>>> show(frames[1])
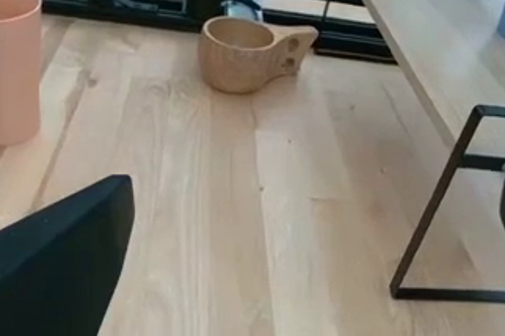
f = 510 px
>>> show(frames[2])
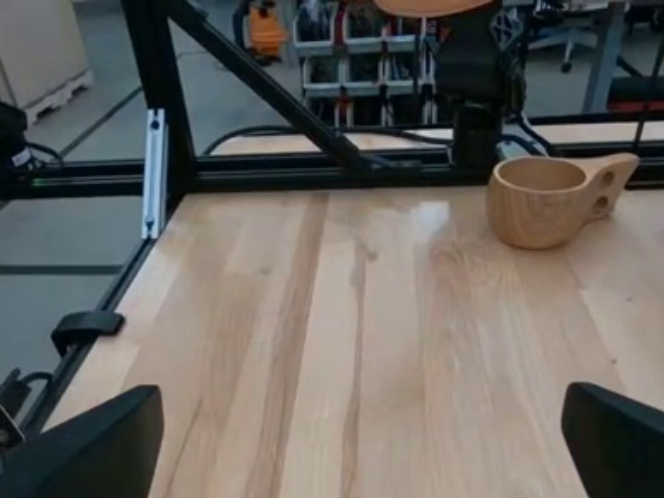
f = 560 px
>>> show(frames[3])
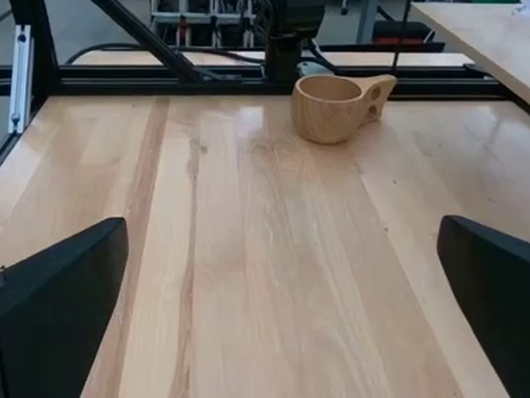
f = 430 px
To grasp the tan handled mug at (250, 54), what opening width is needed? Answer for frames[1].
89 millimetres
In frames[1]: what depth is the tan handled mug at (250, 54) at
569 millimetres
